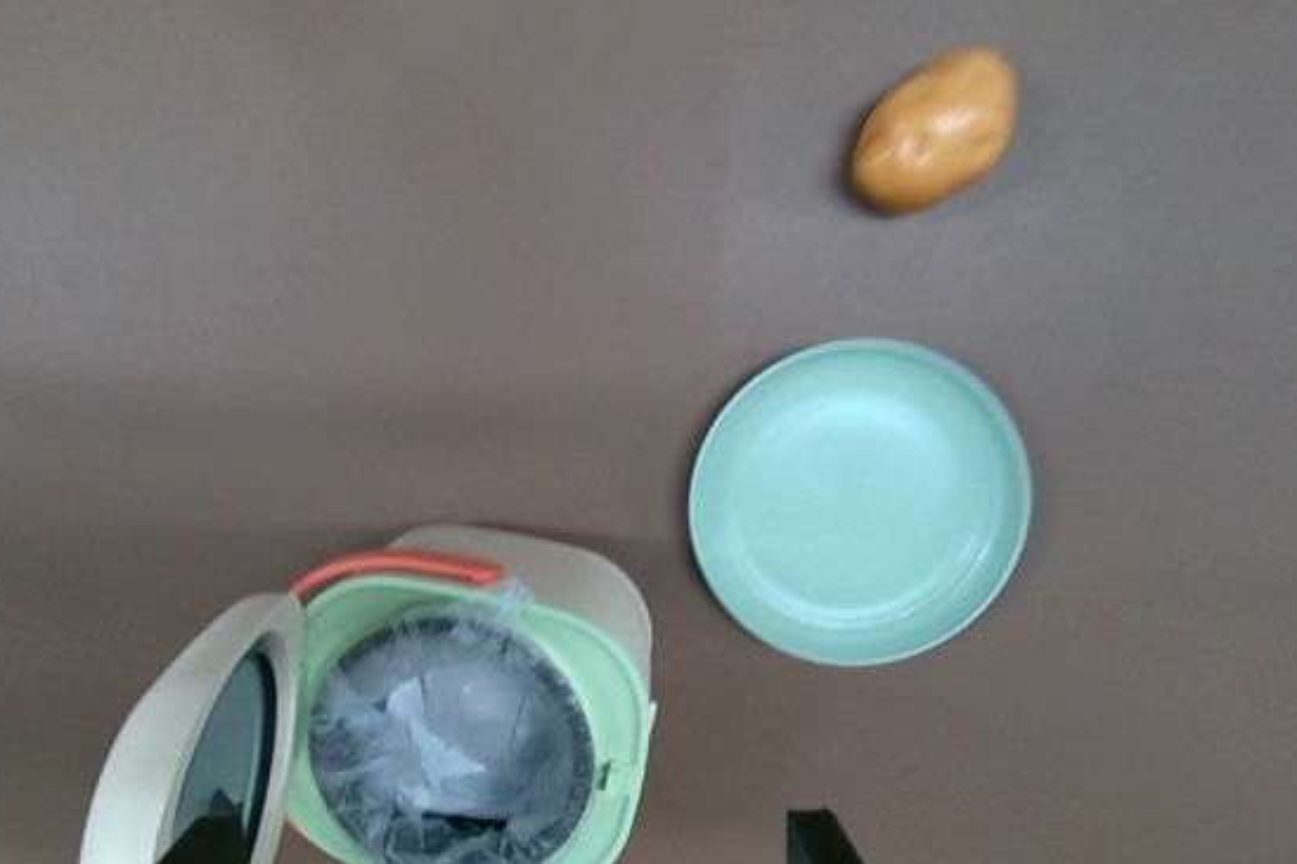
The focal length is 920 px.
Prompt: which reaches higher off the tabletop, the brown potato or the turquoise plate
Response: The brown potato

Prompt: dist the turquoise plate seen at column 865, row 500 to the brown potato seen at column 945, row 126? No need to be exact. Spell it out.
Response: Two hundred sixteen millimetres

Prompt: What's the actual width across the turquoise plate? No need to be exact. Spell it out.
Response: Two hundred millimetres

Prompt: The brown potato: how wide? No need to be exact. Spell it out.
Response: Sixty-five millimetres

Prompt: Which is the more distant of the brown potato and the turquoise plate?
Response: The turquoise plate

